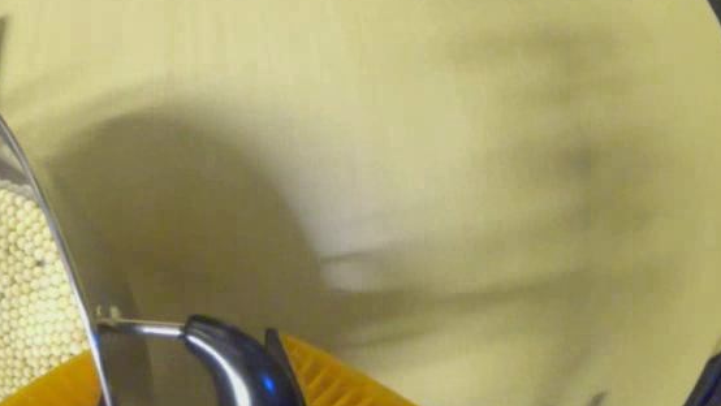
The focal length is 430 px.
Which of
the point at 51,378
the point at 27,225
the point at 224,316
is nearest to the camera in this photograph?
the point at 51,378

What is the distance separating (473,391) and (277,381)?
0.528ft

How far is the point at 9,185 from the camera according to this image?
6.07 inches

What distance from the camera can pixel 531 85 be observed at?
0.232 meters

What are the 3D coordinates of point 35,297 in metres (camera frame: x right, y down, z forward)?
(-0.151, 0.058, 0.153)

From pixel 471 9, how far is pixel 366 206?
15.6cm

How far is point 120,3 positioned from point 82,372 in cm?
30.6

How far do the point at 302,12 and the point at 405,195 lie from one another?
14.5cm

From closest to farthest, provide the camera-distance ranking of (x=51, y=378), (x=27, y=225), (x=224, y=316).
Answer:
(x=51, y=378) → (x=27, y=225) → (x=224, y=316)

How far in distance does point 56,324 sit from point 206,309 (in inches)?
3.55

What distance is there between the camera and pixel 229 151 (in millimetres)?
236

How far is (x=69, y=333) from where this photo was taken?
152mm

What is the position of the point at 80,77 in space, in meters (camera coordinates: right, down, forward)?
(-0.205, -0.109, 0.248)

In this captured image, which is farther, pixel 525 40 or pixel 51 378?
pixel 525 40

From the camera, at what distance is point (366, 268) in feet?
0.744

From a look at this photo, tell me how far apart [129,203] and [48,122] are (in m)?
0.112

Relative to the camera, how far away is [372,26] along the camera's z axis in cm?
24.0

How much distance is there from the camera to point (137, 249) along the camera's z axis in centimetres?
23.2

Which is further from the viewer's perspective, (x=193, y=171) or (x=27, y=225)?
(x=193, y=171)

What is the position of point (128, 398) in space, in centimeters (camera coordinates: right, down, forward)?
(-5.9, 6.7, 9.5)

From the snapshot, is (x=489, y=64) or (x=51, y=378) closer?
(x=51, y=378)

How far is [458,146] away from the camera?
0.231 m

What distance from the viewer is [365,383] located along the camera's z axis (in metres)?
0.118
